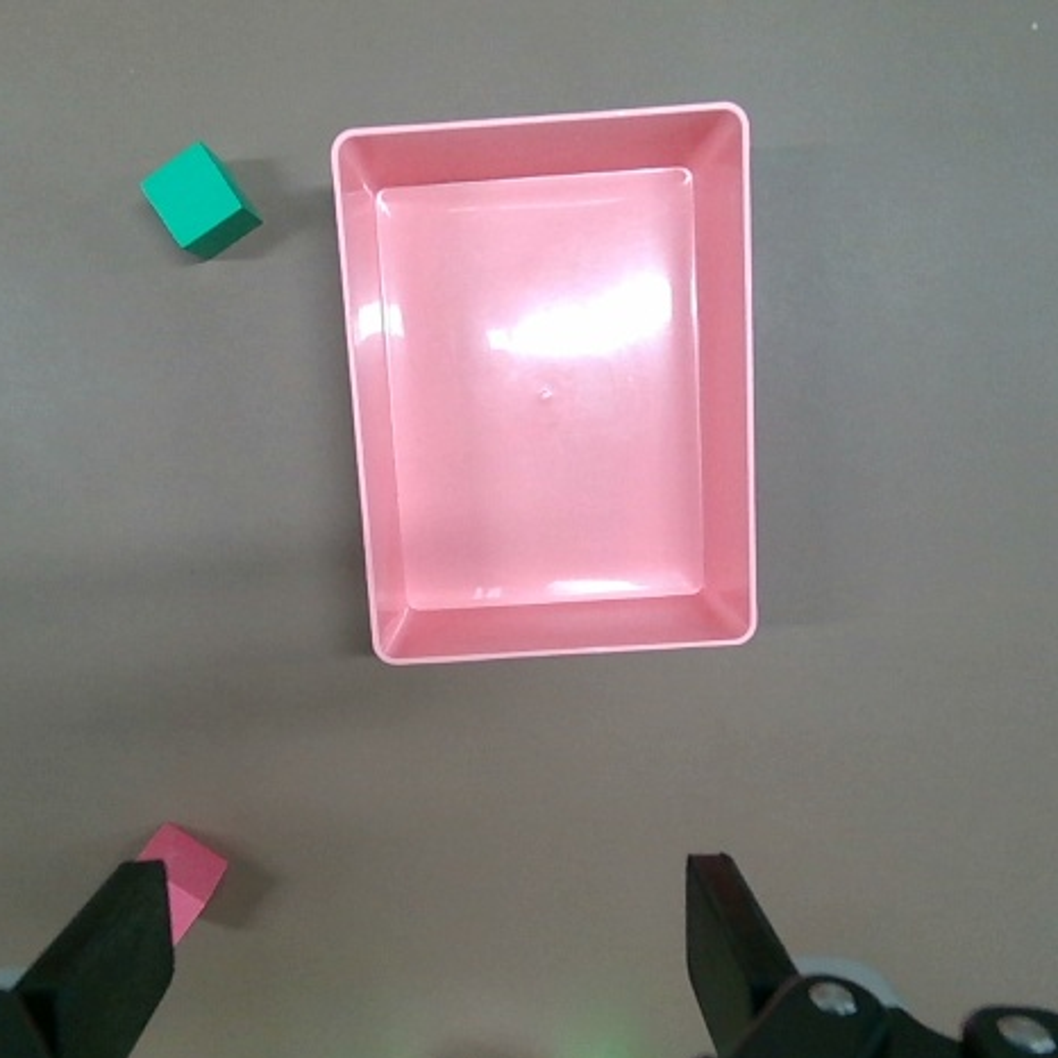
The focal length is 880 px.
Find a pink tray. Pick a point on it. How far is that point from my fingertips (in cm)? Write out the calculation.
Where the fingertips would meet: at (428, 868), depth ~ 16.4 cm
Pink tray: at (543, 271), depth ~ 60.6 cm
Ahead = object depth - fingertip depth = 60.6 - 16.4 = 44.2 cm
Right of the fingertips ~ 5.0 cm
Down from the fingertips ~ -25.1 cm
Total distance = sqrt(ahead**2 + right**2 + down**2) = sqrt(44.2**2 + 5.0**2 + (-25.1)**2) = 51.1 cm
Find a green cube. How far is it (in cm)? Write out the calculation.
Location: (191, 191)
Opposite edges: (167, 224), (233, 180)
Apparent size = sqrt((233 - 167)**2 + (224 - 180)**2) = 79 px
True size ~ 5.1 cm
Distance = focal length * true size / apparent size = 880 * 5.1 / 79 = 56.8 cm
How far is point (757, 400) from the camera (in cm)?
61.7
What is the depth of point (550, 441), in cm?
62.6
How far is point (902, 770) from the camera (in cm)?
66.3
